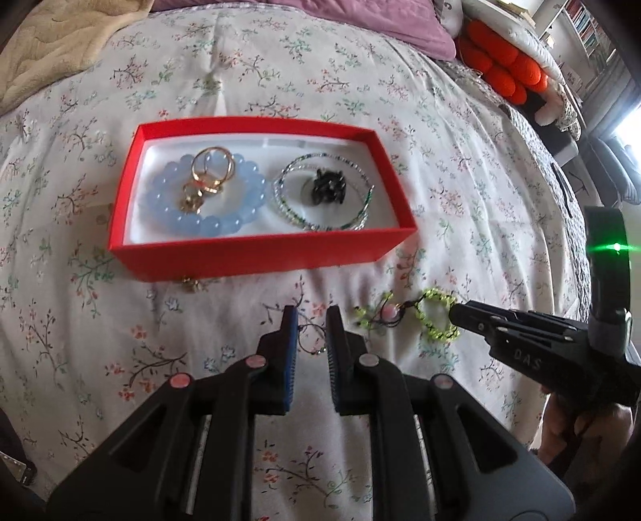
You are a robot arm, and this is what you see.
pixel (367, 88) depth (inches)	11
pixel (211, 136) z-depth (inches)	6
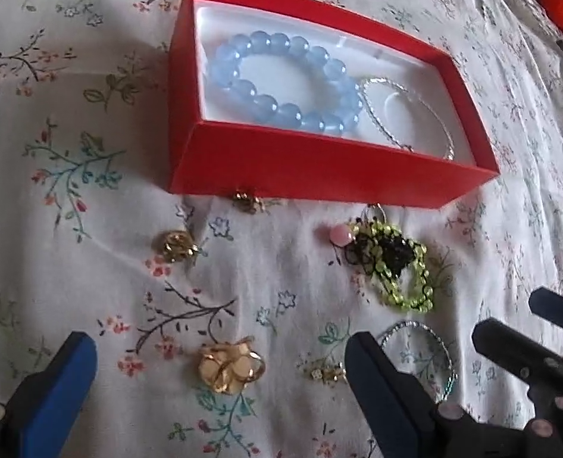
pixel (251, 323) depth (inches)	6
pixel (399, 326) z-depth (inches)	8
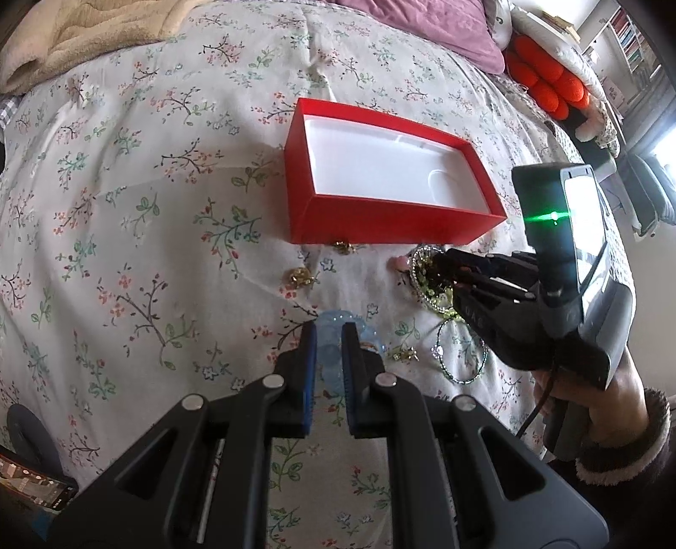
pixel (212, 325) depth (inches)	6
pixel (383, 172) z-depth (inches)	7
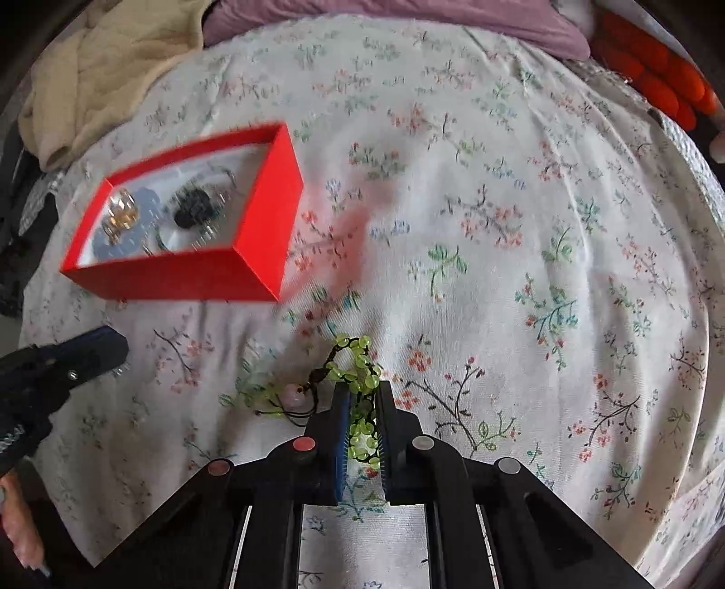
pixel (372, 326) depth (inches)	5
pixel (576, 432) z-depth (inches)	4
